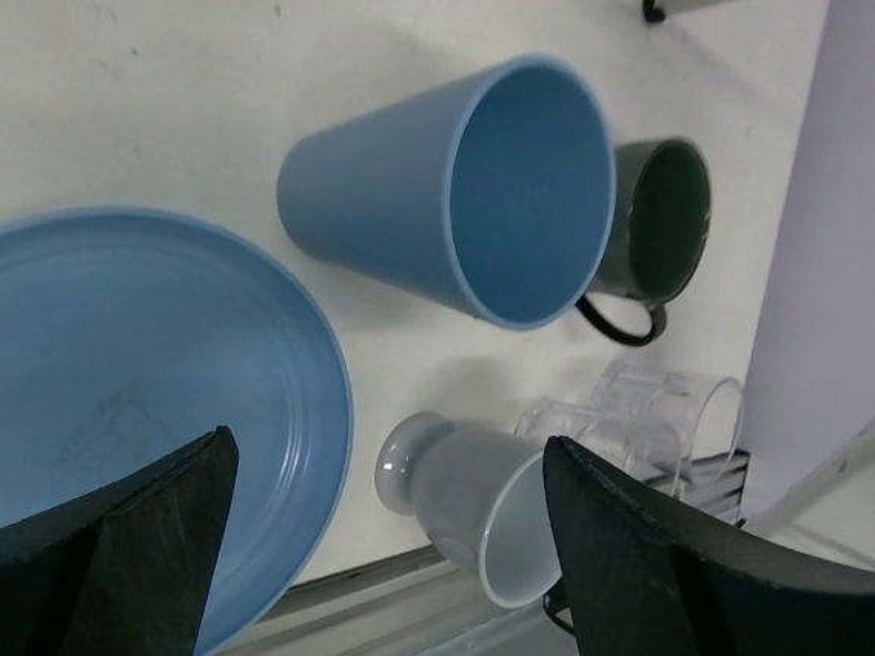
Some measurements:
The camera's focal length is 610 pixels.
Prompt: Before grasping, the arm should get the handle into the image centre. Should the camera yaw left or right?
Response: right

Prompt: Coming at the blue tumbler from the same side as the handle: is that the left or right in the camera image?
Response: right

Prompt: A caption banner slides in from one edge of the photo. From which edge, bottom or top, must it come to cover the handle before the blue tumbler?
Response: bottom

Prompt: If this shot were displayed mirrored, like a selfie preview, is the mug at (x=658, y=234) on the right or left of the blue tumbler?
Response: left

Prompt: To tow the mug toward the nearer side edge of the picture, do you pull it right?
Response: yes

Prompt: If you had to point to where the blue plate at (x=94, y=339) is, would you point left or right of centre?
Response: left

